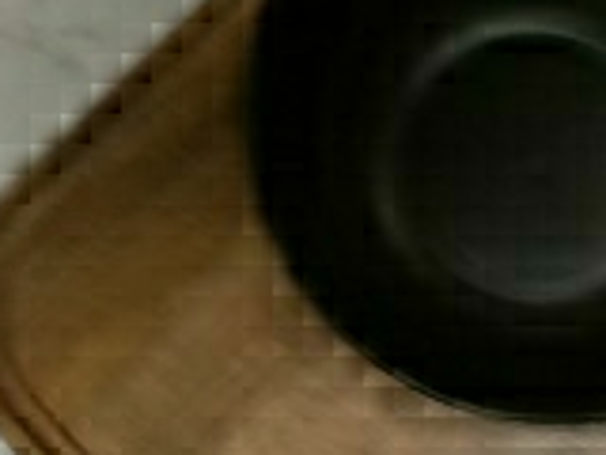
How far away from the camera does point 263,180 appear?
321mm

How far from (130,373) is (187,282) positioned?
0.108 feet

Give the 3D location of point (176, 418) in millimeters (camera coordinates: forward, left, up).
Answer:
(377, 39, -59)

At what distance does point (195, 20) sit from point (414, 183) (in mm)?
94

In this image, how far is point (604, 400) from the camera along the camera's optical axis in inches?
12.07

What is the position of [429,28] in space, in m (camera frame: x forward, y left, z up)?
(0.375, -0.041, 0.064)

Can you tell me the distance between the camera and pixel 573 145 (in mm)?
370

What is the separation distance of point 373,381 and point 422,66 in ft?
0.335

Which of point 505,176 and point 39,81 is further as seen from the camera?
point 39,81

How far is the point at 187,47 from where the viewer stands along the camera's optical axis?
0.399 metres

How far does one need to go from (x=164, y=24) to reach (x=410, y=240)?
0.392 feet

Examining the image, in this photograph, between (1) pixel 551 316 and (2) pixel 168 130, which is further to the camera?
(2) pixel 168 130

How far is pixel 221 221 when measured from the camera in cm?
38.7

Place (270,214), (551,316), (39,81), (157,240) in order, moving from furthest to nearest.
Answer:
1. (39,81)
2. (157,240)
3. (551,316)
4. (270,214)

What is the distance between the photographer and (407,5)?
1.210 feet

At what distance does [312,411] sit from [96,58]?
0.145 metres

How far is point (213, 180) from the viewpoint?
38.9cm

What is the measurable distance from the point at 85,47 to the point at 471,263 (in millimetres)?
156

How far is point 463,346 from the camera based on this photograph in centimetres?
34.6

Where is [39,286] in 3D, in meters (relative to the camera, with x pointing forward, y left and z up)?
(0.391, 0.082, -0.018)

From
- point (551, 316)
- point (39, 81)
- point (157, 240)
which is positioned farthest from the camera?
point (39, 81)

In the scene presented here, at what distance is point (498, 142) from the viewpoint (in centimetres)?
37.3

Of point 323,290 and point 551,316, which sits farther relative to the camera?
point 551,316
